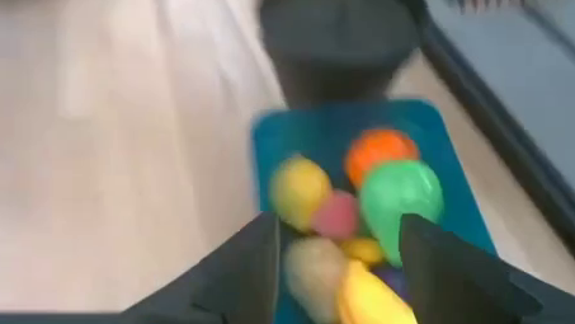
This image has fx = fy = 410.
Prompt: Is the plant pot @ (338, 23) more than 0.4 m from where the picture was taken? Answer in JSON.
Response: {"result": false}

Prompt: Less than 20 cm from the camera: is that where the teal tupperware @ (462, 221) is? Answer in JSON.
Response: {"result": false}

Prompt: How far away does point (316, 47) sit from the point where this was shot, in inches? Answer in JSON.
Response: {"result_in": 11}

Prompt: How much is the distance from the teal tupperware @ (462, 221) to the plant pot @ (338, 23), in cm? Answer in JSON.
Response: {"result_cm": 16}

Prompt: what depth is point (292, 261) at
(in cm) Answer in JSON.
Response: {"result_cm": 25}

